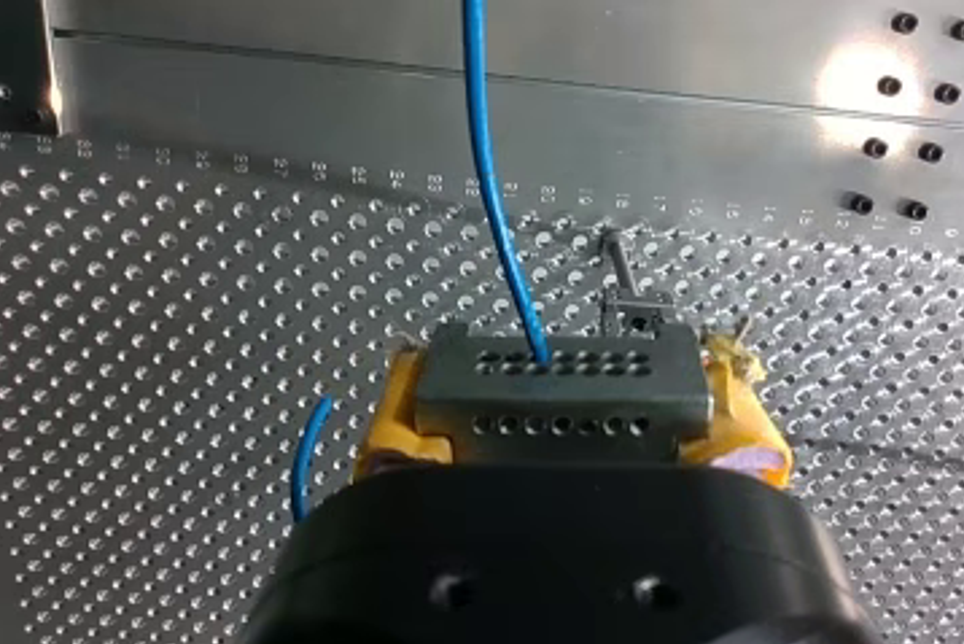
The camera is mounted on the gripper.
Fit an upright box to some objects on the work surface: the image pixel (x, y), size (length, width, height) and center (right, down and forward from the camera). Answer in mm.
- metal rod: [612, 241]; [13, 11, 61]; [70, -33, 405] mm

